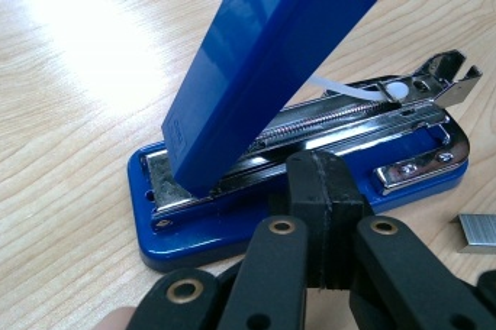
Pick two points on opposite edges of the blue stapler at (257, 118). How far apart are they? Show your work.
Real size ≈ 12.8 cm
Endpoints: (133, 156), (463, 57)
Apparent size = sqrt((463 - 133)^2 + (156 - 57)^2) = 345 px
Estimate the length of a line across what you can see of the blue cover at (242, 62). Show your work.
Real size ≈ 2.5 cm
Endpoints: (208, 32), (286, 100)
Apparent size = sqrt((286 - 208)^2 + (100 - 32)^2) = 103 px
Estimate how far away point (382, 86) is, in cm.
11.6
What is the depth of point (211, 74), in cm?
7.7
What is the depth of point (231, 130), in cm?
7.9
